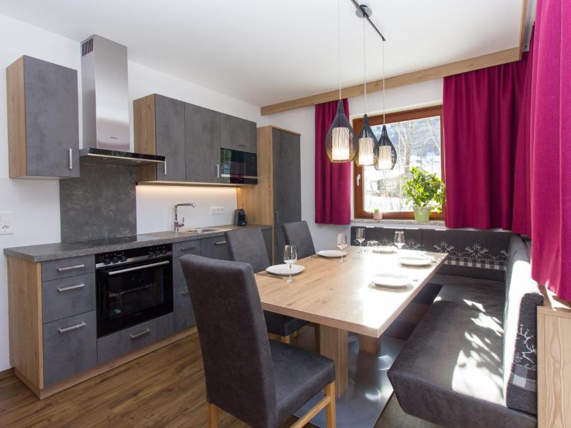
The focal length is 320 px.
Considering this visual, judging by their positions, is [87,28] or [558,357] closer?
[558,357]

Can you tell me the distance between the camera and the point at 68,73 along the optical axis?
91.8 inches

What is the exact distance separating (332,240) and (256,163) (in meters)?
1.46

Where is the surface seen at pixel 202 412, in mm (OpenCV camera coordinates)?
(-484, 1161, 1890)

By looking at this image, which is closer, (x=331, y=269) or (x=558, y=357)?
(x=558, y=357)

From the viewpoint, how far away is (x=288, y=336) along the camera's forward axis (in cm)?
225

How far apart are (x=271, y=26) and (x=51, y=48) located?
1763 mm

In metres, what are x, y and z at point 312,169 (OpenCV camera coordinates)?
(0.38, -0.62, 4.55)

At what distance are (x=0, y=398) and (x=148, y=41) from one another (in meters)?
2.82

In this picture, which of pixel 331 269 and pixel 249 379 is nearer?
pixel 249 379

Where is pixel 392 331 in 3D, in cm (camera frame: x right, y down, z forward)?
(94, 104, 286)

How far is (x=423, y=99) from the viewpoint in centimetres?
366

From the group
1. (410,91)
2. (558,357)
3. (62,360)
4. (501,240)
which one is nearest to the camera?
(558,357)

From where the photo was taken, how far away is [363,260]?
2.46 m

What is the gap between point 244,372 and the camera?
1224 mm

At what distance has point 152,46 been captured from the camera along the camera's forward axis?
2.84 meters

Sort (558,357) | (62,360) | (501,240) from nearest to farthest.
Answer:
(558,357)
(62,360)
(501,240)

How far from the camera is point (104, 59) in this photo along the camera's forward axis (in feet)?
8.72

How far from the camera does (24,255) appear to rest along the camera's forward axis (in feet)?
6.73

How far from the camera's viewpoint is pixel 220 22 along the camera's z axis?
249 cm

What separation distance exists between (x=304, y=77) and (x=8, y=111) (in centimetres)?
272

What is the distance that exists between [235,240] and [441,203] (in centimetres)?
243

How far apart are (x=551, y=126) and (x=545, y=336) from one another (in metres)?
0.70
